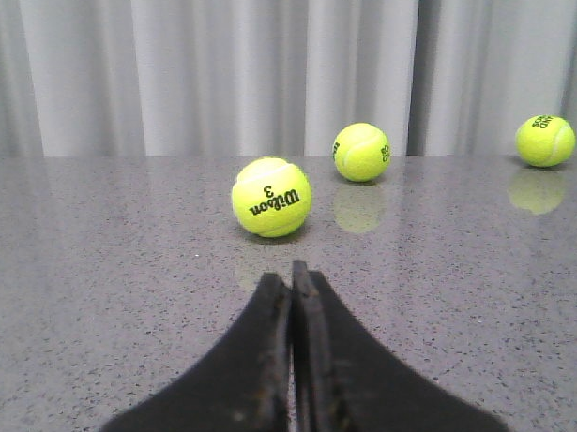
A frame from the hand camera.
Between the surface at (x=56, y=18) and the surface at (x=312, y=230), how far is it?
Approximately 0.462 m.
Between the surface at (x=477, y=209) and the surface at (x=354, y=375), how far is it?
Approximately 0.428 m.
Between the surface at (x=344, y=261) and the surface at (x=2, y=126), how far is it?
Approximately 0.574 m.
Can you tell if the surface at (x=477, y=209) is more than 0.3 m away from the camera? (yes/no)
yes
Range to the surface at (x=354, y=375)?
Roughly 0.073 m.
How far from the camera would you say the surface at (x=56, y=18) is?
Close to 0.600 m.
